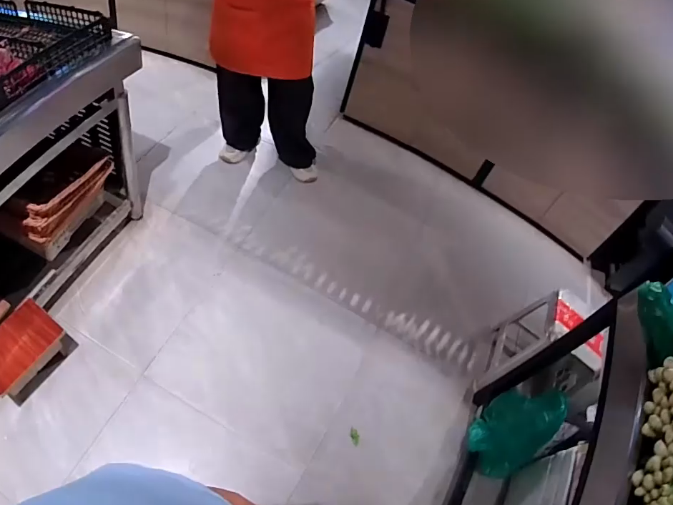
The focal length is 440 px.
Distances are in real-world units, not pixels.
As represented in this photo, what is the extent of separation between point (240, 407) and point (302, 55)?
124.9cm

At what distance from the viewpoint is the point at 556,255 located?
8.025 feet

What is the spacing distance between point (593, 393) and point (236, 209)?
5.135ft

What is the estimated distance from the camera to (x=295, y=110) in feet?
5.64

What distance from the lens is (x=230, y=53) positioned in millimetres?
1512

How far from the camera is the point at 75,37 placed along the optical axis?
2.813ft

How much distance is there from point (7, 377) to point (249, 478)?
0.80 meters

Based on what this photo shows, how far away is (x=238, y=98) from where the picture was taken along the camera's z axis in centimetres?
172.7

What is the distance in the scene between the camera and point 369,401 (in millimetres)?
1430

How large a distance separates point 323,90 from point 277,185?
0.77 meters

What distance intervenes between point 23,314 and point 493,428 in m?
1.58

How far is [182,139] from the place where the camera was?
183.0cm

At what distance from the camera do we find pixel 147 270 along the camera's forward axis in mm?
1426

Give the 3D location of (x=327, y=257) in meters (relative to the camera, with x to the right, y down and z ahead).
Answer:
(-0.034, 0.019, 1.721)

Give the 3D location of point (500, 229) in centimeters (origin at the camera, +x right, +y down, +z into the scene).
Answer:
(90.9, -14.5, 229.5)

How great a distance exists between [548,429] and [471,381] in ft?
1.32

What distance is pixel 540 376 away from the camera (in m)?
1.70

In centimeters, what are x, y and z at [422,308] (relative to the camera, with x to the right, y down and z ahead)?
(35.4, 21.7, 175.9)

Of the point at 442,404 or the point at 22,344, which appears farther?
the point at 442,404
